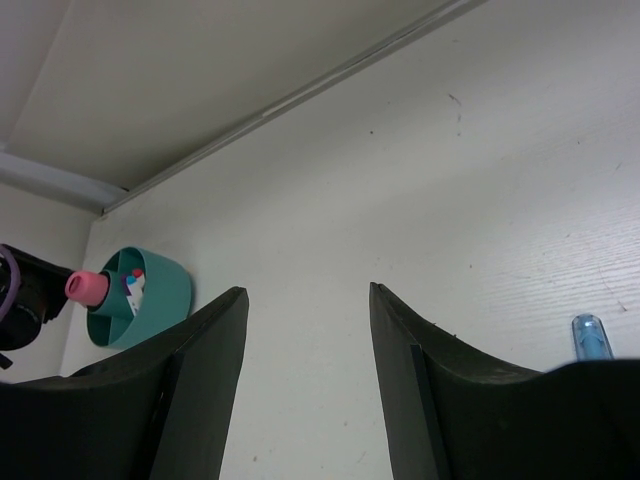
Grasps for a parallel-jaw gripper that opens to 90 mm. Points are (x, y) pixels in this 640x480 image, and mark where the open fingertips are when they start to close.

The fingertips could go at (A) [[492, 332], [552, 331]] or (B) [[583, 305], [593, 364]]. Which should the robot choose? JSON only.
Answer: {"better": "B", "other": "misses"}

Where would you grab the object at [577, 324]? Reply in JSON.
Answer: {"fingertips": [[559, 337], [622, 330]]}

